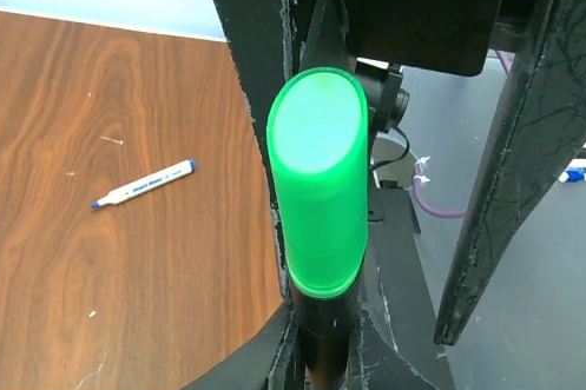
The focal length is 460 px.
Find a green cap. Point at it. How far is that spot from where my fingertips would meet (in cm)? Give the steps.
Where the fingertips would meet: at (327, 309), depth ~ 14.8 cm
Green cap: at (317, 123), depth ~ 7.2 cm
Forward = object depth - fingertip depth = 7.2 - 14.8 = -7.6 cm
Right of the fingertips ~ 0.3 cm
Down from the fingertips ~ -4.2 cm
Total distance = sqrt(forward**2 + right**2 + down**2) = sqrt((-7.6)**2 + 0.3**2 + (-4.2)**2) = 8.7 cm
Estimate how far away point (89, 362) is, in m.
0.36
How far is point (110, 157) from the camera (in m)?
0.49
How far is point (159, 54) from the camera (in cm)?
61.2
